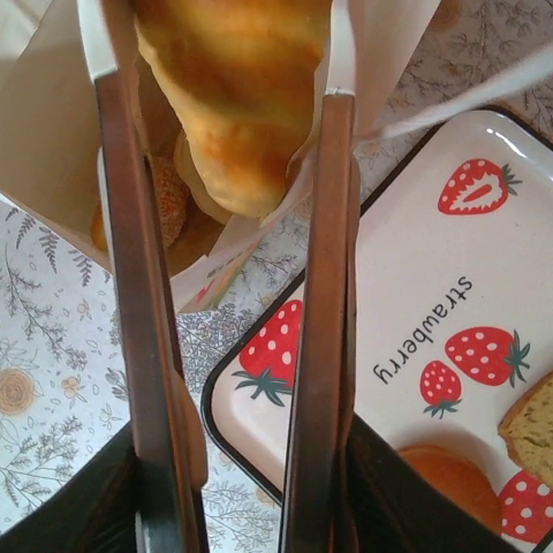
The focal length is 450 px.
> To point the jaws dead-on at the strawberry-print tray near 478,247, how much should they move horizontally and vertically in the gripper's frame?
196mm to the right, then 67mm down
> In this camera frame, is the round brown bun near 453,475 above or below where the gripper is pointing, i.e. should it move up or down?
down
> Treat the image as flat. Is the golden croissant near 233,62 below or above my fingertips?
above
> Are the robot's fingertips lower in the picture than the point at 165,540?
no
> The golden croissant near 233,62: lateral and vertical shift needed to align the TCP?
2mm to the left, then 70mm up
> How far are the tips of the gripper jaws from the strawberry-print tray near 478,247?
337mm
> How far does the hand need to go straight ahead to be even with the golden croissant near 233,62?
66mm
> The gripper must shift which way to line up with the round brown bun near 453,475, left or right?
right
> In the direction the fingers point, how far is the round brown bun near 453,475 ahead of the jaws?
145mm
